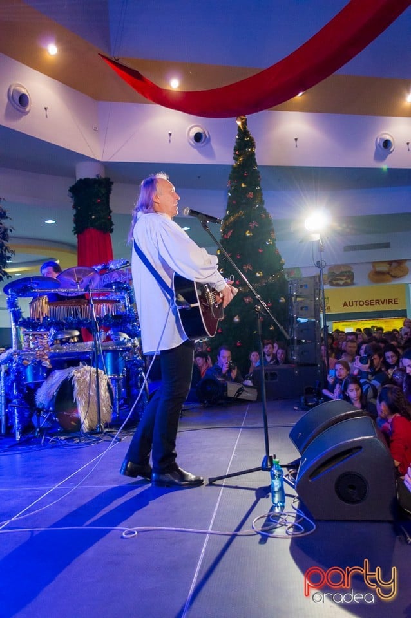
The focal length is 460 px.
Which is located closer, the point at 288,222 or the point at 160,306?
the point at 160,306

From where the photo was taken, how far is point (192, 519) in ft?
7.01

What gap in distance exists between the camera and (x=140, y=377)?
5.46m

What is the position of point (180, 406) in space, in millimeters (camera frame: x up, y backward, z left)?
(-582, -2742, 148)

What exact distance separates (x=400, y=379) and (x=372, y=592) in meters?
3.18

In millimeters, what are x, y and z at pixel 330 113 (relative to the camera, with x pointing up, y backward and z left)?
(4692, -11039, -2991)

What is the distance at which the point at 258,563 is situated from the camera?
1679 millimetres

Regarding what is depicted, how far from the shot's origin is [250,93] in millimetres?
7477

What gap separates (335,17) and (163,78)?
180 inches

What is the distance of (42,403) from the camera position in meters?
4.93

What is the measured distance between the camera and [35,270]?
17.1 meters

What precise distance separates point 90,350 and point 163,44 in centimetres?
668

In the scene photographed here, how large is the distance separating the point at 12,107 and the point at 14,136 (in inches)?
20.1

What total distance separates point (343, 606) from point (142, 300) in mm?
1878

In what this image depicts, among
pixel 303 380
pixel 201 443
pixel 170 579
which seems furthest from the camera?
pixel 303 380

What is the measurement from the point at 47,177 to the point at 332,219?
7674 mm

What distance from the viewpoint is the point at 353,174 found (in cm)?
1153

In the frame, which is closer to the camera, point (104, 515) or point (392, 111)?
point (104, 515)

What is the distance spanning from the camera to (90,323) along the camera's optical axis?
595 centimetres

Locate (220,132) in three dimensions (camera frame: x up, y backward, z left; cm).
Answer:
(397, -1032, -34)

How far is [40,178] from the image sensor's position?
10461 mm

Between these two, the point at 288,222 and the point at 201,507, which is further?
the point at 288,222

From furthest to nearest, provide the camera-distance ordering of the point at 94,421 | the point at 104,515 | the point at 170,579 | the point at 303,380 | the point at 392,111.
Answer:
the point at 392,111
the point at 303,380
the point at 94,421
the point at 104,515
the point at 170,579
